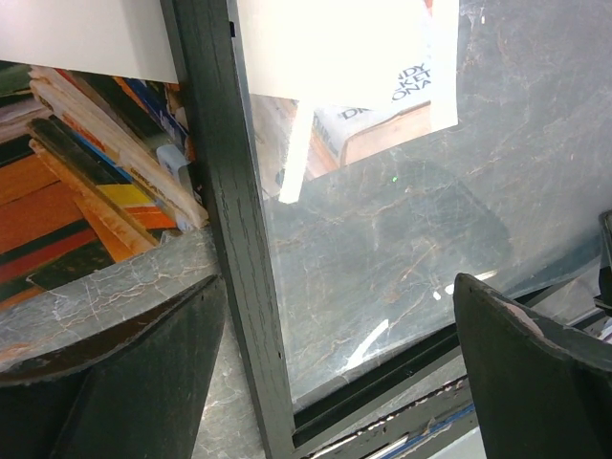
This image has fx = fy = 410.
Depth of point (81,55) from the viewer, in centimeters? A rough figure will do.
12 centimeters

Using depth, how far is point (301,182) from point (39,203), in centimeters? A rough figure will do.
9 centimeters

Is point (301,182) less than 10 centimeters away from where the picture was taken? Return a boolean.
False

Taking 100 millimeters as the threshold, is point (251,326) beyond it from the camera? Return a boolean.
True

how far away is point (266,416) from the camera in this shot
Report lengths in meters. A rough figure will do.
0.24 meters

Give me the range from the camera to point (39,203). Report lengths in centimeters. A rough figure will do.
14 centimeters

